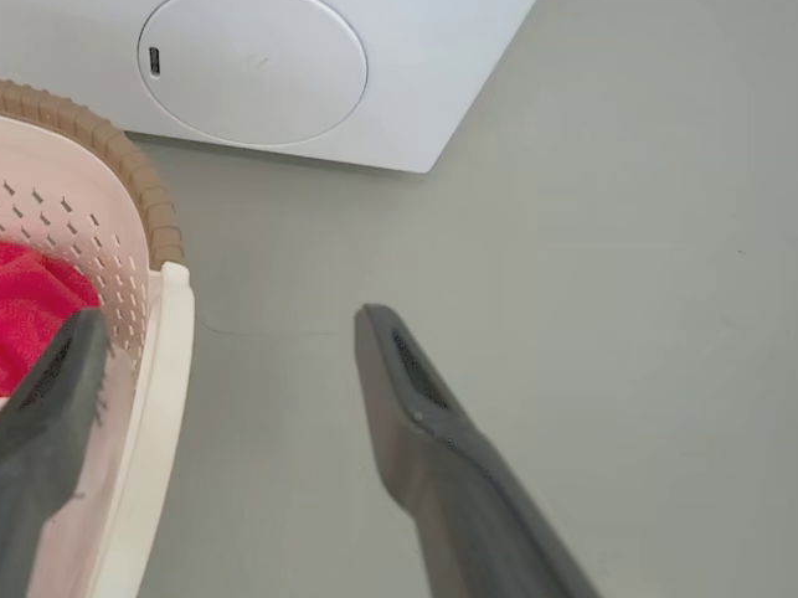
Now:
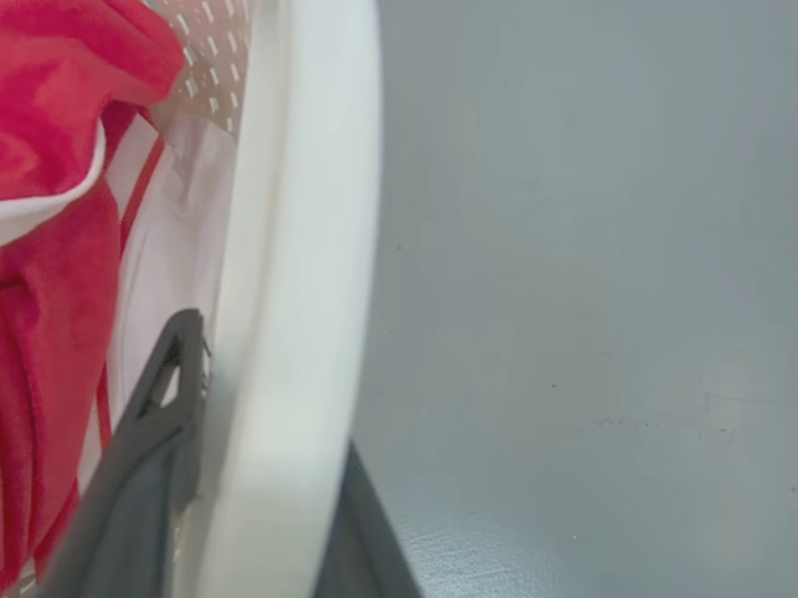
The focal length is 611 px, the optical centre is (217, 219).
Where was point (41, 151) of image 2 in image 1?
moved
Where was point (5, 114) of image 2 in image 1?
moved
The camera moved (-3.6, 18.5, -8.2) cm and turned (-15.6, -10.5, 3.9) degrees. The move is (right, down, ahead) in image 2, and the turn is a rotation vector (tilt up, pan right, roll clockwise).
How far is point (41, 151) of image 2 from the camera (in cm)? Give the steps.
Same point in image 1: it moved, so can't triangulate
Depth by eye ≈ 15.1 cm
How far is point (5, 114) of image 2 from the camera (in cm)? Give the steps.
Same point in image 1: it moved, so can't triangulate
Depth by eye ≈ 14.9 cm
